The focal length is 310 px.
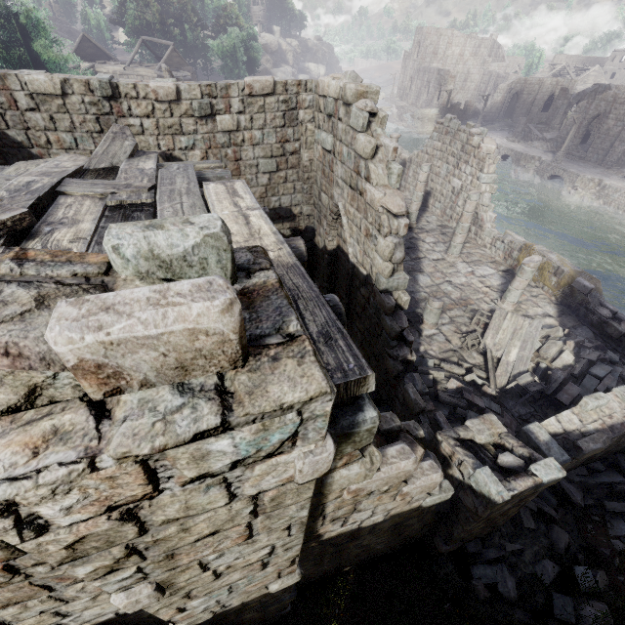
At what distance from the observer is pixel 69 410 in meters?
1.16

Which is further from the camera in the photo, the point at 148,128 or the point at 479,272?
the point at 479,272

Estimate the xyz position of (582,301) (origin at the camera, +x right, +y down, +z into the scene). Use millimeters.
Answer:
(10659, -443, 12336)

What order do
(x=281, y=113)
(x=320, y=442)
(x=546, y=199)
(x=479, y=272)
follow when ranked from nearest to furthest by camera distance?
(x=320, y=442) → (x=281, y=113) → (x=479, y=272) → (x=546, y=199)

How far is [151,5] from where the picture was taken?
53.4 m

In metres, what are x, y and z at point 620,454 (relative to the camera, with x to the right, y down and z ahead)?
(8.16, 3.77, 8.28)

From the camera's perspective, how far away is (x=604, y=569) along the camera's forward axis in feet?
21.9

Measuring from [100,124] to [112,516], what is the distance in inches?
400

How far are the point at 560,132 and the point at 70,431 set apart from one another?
55.0 m

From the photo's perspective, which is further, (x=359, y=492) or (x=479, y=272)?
(x=479, y=272)

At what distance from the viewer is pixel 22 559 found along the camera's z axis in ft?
6.10

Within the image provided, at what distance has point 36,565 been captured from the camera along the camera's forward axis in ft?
6.47

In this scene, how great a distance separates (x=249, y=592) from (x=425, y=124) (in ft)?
223

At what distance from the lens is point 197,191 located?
5109 mm

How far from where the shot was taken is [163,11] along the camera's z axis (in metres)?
62.6

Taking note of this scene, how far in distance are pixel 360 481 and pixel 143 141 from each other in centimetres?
999

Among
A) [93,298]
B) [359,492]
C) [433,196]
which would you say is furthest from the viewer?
[433,196]

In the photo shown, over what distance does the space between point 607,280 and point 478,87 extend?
6911 cm

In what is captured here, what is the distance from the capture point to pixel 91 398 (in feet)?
3.94

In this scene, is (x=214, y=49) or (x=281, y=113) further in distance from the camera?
(x=214, y=49)

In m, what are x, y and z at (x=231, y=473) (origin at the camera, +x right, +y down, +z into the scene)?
(-0.36, 0.71, 1.38)

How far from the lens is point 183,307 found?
110 centimetres

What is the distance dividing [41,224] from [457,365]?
1057cm
